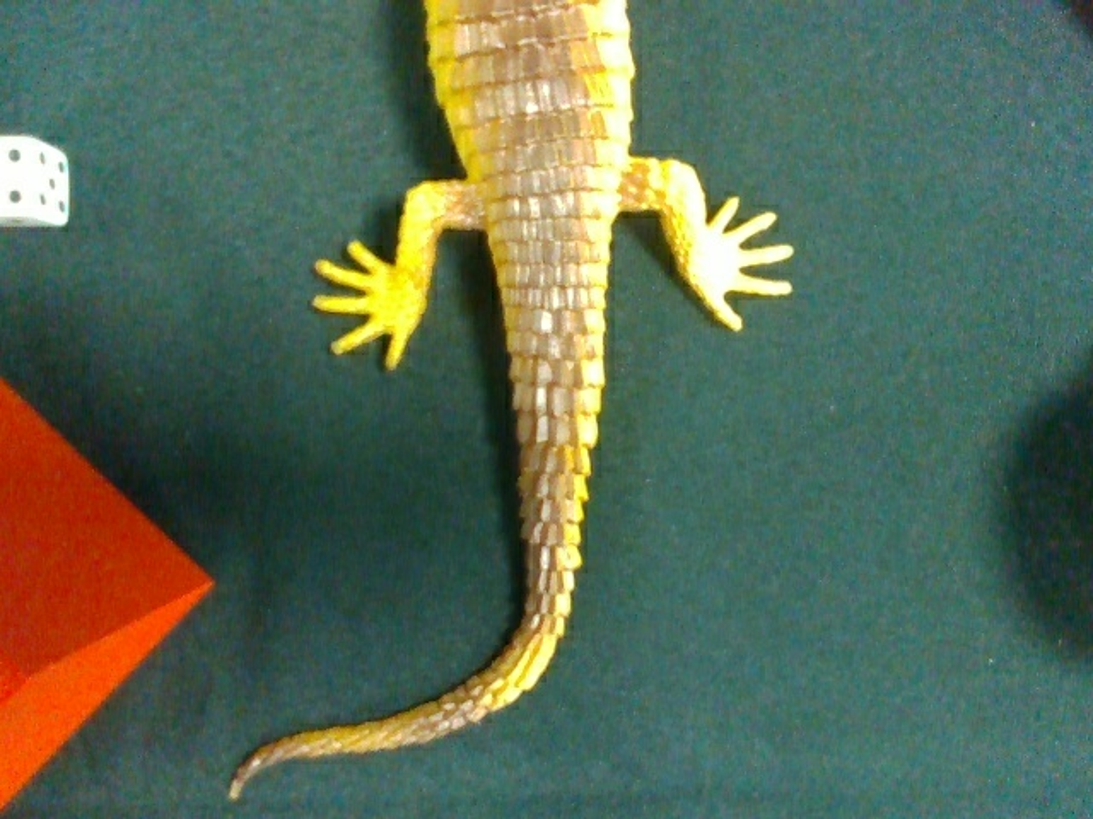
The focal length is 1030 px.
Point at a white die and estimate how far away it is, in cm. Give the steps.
Location: (31, 180)
Edge pixels: (35, 137), (35, 226)
Span in the image = 226 - 137 = 89 px
Physical span: about 1.8 cm
Distance from the camera = focal length * physical span / span in the image = 1030 * 1.8 / 89 = 20.8 cm
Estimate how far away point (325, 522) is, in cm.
23.2
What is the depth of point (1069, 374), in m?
0.230
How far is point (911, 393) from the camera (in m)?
0.230
